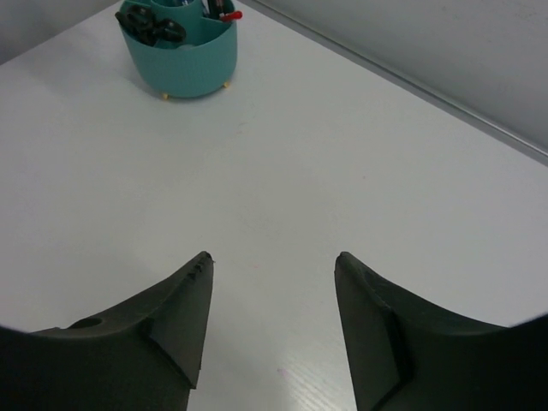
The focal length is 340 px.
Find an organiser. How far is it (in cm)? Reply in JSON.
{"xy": [188, 64], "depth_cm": 41.6}
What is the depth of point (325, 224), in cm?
40.4
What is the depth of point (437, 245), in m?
0.398
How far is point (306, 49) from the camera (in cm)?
55.3
